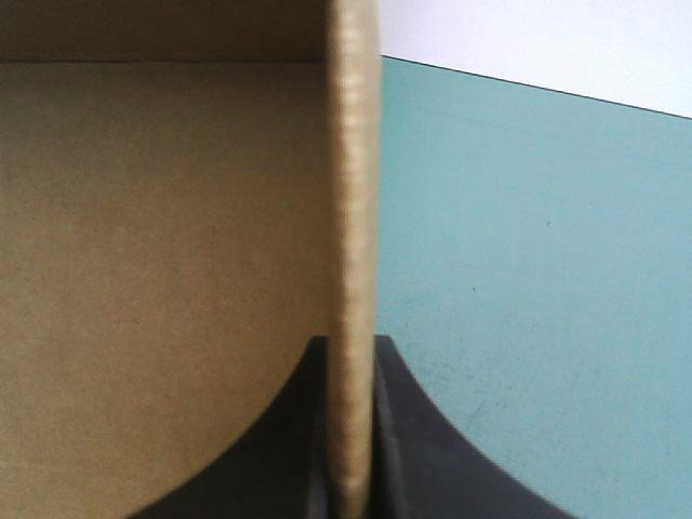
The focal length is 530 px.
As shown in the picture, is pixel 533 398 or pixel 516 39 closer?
pixel 533 398

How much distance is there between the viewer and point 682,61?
497mm

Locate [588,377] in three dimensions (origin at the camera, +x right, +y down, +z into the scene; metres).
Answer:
(0.182, 0.108, 0.403)

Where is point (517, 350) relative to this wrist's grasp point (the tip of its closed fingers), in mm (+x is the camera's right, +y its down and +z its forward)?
(132, 58, 293)

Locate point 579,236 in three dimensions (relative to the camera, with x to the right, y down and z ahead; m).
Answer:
(0.196, 0.002, 0.450)

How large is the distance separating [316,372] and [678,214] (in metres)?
0.45

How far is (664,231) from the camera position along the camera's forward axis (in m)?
0.45

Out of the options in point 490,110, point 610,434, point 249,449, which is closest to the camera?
point 249,449

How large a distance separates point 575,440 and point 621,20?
0.38m

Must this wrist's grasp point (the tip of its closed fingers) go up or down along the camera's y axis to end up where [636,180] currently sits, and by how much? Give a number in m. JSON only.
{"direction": "up", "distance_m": 0.079}

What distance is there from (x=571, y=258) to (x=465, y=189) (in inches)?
4.12

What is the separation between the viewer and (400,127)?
508mm

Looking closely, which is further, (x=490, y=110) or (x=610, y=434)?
(x=490, y=110)

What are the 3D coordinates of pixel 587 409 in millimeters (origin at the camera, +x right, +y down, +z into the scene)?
(178, 128, 394)

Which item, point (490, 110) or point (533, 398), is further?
point (490, 110)

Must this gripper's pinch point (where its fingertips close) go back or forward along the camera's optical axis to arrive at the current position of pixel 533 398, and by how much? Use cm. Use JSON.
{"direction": "forward", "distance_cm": 27.8}

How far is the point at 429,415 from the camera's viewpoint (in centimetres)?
8.5

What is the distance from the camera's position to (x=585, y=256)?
442 millimetres

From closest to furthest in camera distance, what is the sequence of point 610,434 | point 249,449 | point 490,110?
point 249,449 < point 610,434 < point 490,110

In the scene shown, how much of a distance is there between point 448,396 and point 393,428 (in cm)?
34.6

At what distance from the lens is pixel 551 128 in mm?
495

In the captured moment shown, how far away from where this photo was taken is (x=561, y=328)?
420 mm

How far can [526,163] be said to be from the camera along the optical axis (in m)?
0.48

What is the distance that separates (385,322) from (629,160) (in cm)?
26.1

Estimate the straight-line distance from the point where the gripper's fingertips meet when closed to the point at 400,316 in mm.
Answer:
316

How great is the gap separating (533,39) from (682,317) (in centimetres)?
28.4

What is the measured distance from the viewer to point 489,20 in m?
0.53
